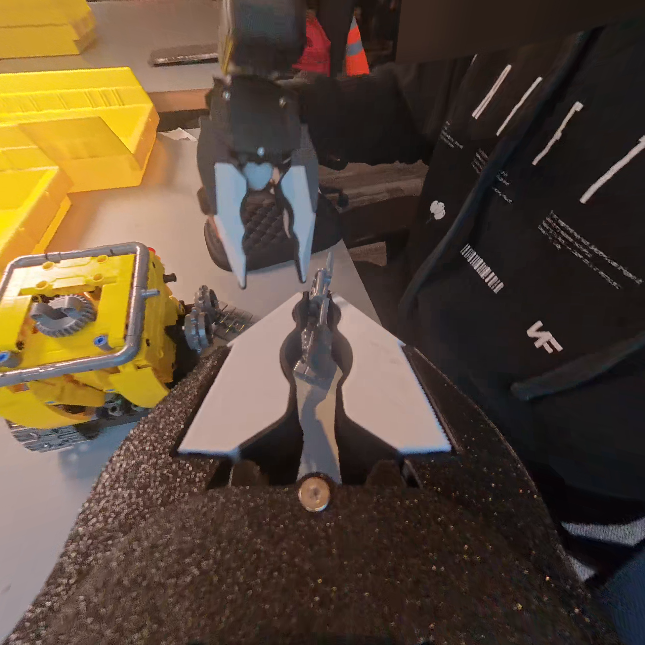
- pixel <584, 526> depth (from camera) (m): 0.238
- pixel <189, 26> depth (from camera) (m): 0.825
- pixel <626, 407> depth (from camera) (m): 0.158
